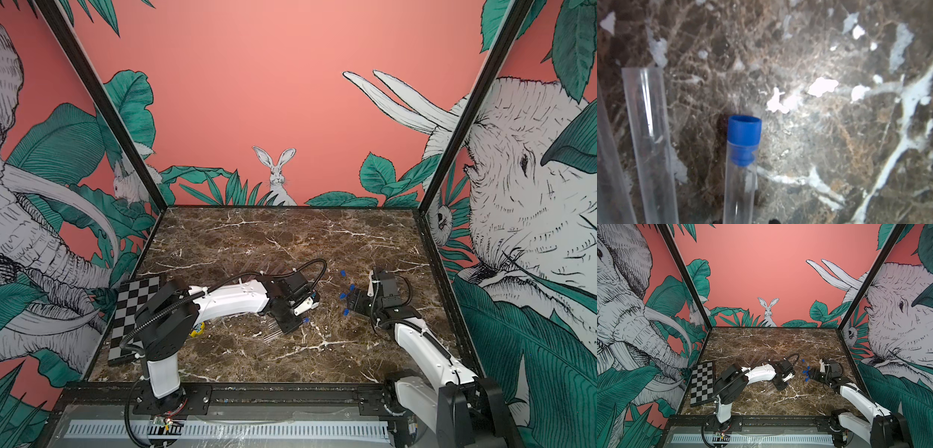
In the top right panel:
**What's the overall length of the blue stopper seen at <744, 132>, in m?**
0.024

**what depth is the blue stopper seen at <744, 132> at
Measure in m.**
0.086

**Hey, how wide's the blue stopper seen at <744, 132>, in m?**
0.015

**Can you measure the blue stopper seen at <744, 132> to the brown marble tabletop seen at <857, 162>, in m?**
0.069

